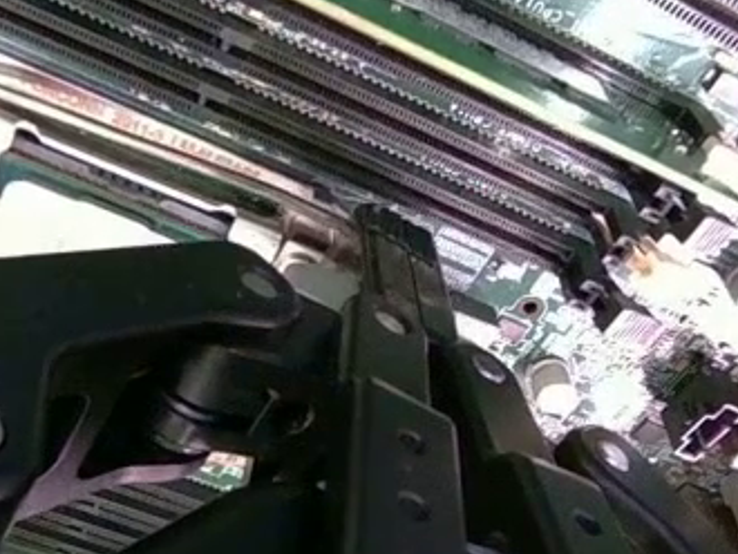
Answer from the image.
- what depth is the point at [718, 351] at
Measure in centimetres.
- I'd estimate 18.1 centimetres.
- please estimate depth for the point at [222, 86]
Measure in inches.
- The camera is 5.7 inches from the point at [222, 86].
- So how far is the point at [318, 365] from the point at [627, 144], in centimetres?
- I'd say 5.3 centimetres.
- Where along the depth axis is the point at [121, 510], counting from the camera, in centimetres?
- Approximately 20.0 centimetres.
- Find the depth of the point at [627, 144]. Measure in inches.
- Depth: 4.9 inches.
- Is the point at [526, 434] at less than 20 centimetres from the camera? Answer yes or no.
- Yes
